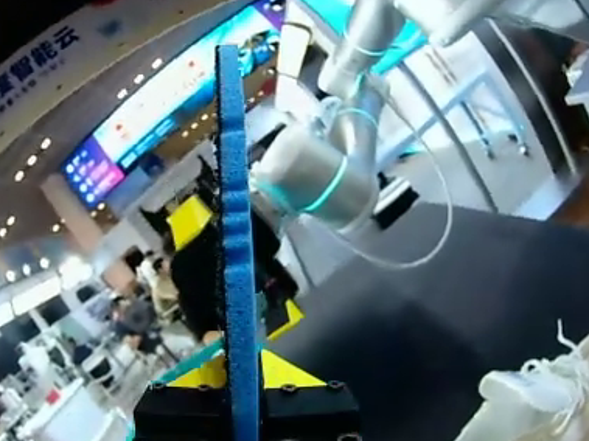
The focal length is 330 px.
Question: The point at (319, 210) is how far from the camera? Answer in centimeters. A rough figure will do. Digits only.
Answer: 47

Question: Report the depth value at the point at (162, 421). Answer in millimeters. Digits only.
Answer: 65

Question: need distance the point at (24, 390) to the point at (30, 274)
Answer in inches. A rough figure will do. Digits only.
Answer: 102

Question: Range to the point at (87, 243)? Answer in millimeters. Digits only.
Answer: 5578

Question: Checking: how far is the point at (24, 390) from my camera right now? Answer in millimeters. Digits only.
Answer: 3437

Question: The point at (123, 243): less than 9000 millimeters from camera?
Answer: yes

